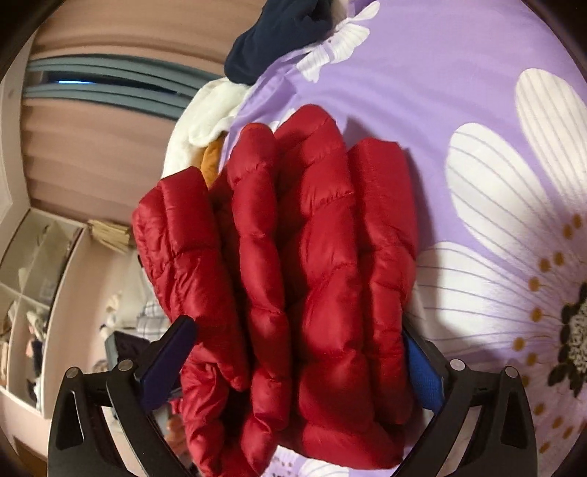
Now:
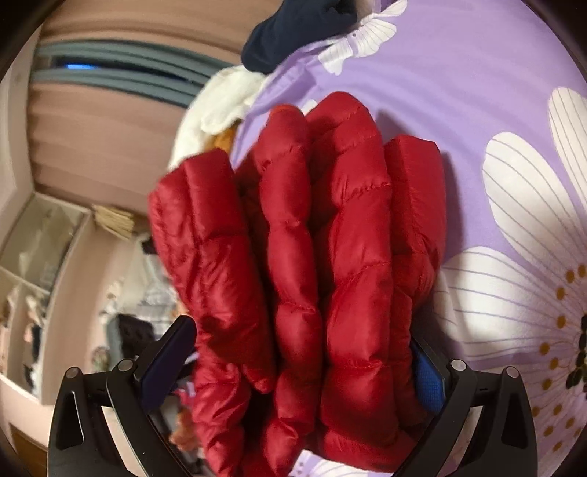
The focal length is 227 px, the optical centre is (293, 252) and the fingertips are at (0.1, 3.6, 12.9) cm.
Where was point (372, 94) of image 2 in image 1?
[345, 100]
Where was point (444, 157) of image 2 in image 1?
[406, 156]
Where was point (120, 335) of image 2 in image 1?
[117, 350]
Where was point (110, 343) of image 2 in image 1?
[109, 357]
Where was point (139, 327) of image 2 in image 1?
[135, 343]
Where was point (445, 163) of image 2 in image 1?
[407, 161]
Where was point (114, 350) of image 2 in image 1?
[113, 363]
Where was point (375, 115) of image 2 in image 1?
[343, 122]
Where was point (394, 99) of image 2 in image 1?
[364, 103]
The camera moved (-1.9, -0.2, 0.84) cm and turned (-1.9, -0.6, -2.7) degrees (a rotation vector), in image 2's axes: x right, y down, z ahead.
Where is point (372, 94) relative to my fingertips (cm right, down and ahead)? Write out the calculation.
Match in image 1: (345, 100)
Lens distortion: too large to triangulate
Depth ~ 19.5 cm
Right of the camera ~ 8.8 cm
Down from the camera ~ -17.5 cm
Offset = (right, down, depth) - fingertips = (8.8, -17.5, 19.5) - (0.1, 3.6, 12.9) = (8.7, -21.1, 6.6) cm
If I closed now, would that point be between the fingertips? no
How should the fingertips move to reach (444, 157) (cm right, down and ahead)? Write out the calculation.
Match in image 1: (406, 156)
Lens distortion: too large to triangulate
Depth ~ 11.7 cm
Right of the camera ~ 10.1 cm
Down from the camera ~ -6.3 cm
Offset = (right, down, depth) - fingertips = (10.1, -6.3, 11.7) - (0.1, 3.6, 12.9) = (10.0, -9.9, -1.2) cm
If I closed now, would that point be between the fingertips? no
